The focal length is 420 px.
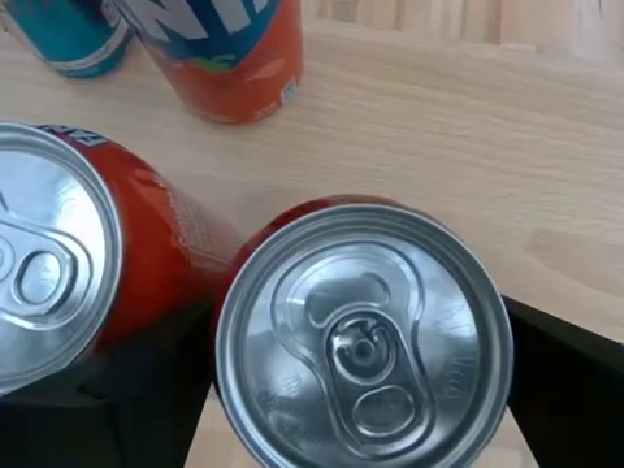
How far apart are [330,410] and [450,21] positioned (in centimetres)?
26.8

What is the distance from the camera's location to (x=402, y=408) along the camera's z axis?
79 mm

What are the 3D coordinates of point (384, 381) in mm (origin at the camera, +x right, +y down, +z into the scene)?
(14, 28, 79)

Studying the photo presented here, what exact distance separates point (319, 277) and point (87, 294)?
45 millimetres

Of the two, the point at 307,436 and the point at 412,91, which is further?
the point at 412,91

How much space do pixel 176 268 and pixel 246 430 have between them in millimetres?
39

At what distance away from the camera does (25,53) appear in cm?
21.8

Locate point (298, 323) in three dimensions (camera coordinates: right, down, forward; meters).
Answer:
(-0.003, 0.017, 0.081)

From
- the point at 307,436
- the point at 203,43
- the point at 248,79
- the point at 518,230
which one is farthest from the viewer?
the point at 518,230

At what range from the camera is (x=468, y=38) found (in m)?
0.267

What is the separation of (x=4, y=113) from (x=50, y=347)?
0.627 feet

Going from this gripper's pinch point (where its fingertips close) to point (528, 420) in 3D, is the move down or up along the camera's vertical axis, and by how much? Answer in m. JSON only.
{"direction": "down", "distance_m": 0.020}

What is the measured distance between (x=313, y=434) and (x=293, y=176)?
0.148 metres

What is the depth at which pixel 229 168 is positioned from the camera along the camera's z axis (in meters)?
0.211

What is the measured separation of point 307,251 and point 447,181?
0.150 metres

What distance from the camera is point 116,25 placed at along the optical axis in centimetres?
19.6

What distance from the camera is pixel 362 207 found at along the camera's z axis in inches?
3.21

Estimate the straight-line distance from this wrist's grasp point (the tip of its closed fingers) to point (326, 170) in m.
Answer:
0.114

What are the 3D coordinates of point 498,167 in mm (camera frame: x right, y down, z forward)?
(95, -34, 212)

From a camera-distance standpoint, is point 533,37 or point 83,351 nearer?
point 83,351

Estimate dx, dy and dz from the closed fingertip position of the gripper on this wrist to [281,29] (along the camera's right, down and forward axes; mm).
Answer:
(-22, -92, 41)

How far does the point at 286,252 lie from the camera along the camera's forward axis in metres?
0.081

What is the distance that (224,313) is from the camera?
7.9cm

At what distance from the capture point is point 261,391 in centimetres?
7.8

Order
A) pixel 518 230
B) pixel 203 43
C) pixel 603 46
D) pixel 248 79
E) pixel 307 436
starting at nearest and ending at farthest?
pixel 307 436, pixel 203 43, pixel 248 79, pixel 518 230, pixel 603 46

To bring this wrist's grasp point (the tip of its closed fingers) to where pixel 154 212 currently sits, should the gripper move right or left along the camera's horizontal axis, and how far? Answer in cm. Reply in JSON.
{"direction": "left", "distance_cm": 4.6}

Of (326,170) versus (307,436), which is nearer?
(307,436)
